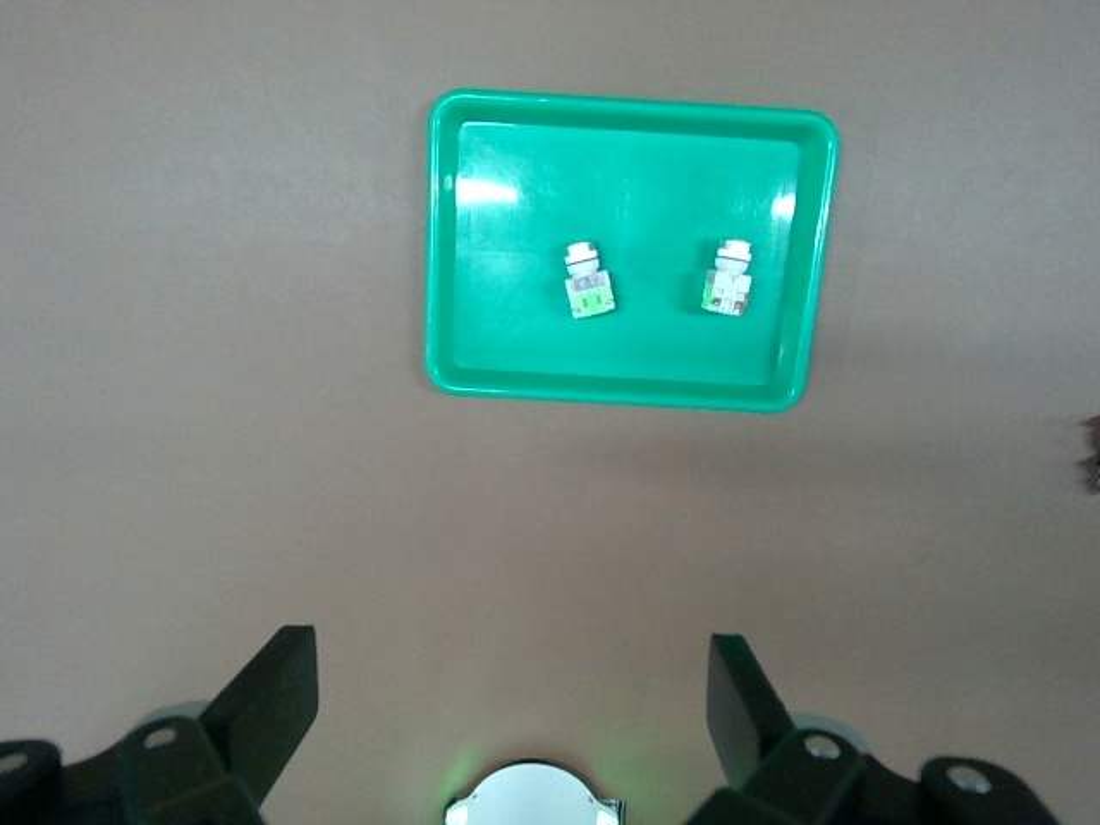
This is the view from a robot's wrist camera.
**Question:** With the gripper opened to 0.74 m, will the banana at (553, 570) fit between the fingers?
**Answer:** I can't see the banana here.

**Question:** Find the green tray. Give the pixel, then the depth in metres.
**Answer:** (653, 189), 0.575 m

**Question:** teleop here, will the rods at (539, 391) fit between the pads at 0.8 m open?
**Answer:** I can't spot any rods.

